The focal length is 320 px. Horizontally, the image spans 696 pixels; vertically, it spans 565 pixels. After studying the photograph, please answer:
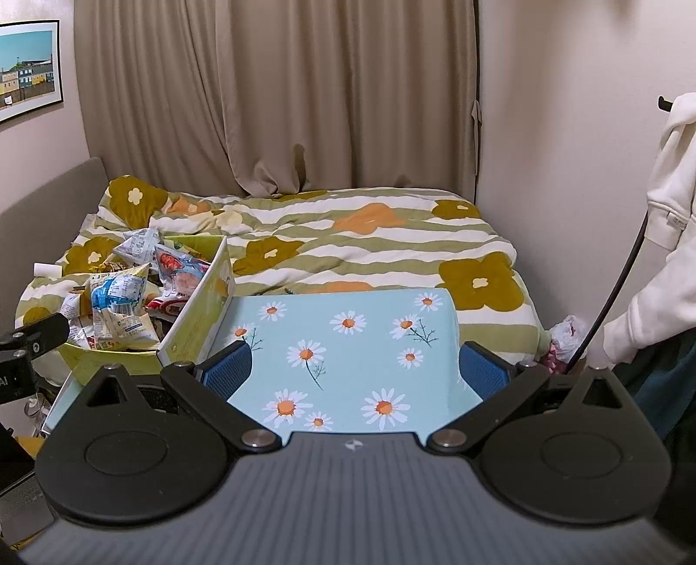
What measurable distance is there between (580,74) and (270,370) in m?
1.069

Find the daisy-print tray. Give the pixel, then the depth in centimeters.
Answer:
(348, 343), 50.2 centimeters

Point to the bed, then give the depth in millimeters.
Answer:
(348, 226), 1209 millimeters

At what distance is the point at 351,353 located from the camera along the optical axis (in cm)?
48.3

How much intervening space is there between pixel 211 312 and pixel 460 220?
1.002 m

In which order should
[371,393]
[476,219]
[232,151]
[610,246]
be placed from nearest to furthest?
[371,393], [610,246], [476,219], [232,151]

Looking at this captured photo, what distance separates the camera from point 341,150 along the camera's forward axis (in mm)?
1523

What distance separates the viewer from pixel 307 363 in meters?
0.470

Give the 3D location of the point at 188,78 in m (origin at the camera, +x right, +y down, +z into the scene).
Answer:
(-0.814, -0.941, 1.246)

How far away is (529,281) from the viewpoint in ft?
3.642

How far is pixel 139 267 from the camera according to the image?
0.362 meters

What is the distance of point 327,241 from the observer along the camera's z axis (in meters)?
1.105

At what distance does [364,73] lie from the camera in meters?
1.338

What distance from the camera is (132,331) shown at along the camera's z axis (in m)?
0.327

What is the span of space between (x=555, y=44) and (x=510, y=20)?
13.47 inches

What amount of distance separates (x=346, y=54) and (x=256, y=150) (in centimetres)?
64.6

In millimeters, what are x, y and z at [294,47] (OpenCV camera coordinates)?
(-261, -995, 1189)

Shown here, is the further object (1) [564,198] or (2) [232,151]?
(2) [232,151]

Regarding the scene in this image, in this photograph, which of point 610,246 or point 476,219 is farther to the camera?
point 476,219
